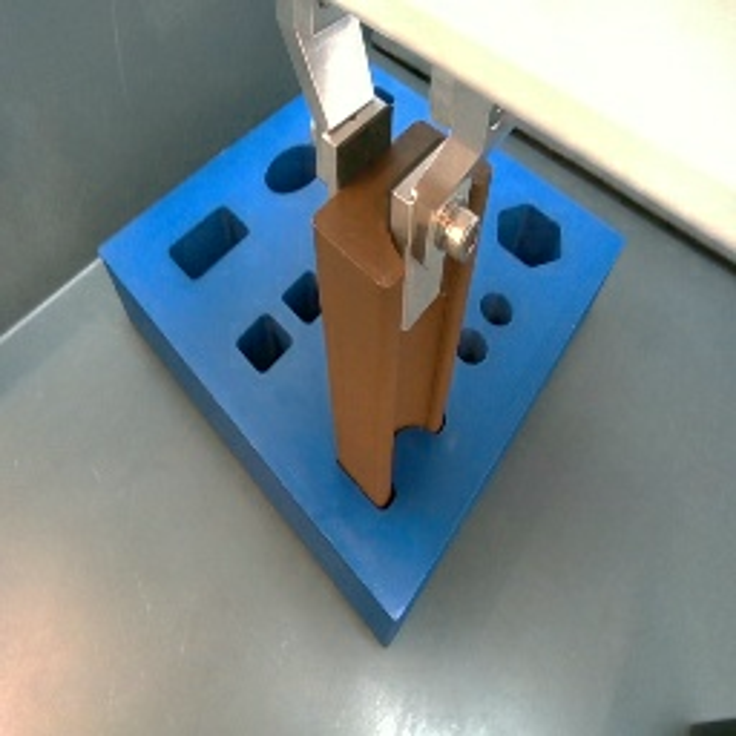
The surface at (119, 412) sits 27 cm from the camera.
Looking through the camera, the surface at (481, 383) is about 23 cm away.
The scene depth at the surface at (153, 656) is 22 cm.
The camera is separated from the surface at (562, 162) by 39 cm.
The distance from the surface at (616, 113) to the surface at (562, 162) is 37 cm.
The camera sees the surface at (240, 447) at a depth of 24 cm.
